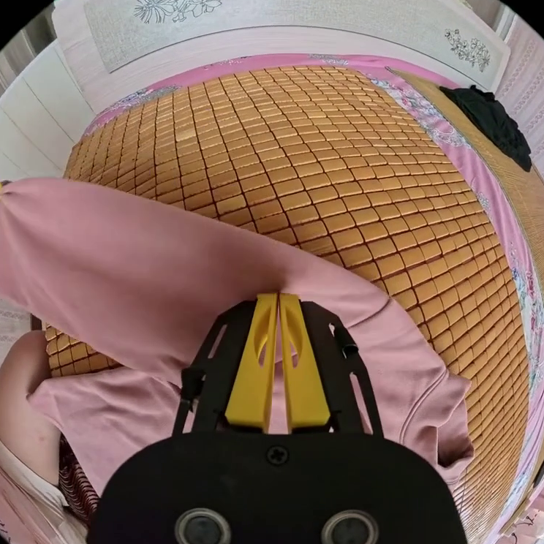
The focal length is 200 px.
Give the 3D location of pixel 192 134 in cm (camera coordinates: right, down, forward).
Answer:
(-13.2, -23.3, 29.1)

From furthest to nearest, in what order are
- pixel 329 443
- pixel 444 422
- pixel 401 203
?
pixel 401 203 > pixel 444 422 > pixel 329 443

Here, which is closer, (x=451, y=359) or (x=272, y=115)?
(x=451, y=359)

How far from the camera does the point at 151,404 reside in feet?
0.559

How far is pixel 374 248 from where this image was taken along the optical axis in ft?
0.727

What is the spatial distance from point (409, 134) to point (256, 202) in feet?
1.151

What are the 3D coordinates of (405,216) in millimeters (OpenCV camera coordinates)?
(178, -79, 237)

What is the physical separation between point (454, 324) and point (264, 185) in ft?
1.002

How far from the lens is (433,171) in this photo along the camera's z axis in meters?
0.268

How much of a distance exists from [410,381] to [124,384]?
325mm

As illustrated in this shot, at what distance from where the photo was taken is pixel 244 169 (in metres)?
0.259

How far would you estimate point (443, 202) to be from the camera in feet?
0.817

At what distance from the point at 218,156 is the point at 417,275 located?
1.015ft

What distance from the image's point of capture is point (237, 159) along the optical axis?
268 millimetres

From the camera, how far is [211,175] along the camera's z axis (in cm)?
25.8

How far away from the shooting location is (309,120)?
29.5cm

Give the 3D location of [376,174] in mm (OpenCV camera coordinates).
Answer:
(149, -144, 258)

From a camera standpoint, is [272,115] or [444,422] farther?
[272,115]

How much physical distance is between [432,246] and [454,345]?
13.5cm

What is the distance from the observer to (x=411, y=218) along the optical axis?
23.6 cm

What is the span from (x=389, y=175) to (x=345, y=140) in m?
0.089

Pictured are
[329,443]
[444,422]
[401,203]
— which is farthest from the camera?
[401,203]
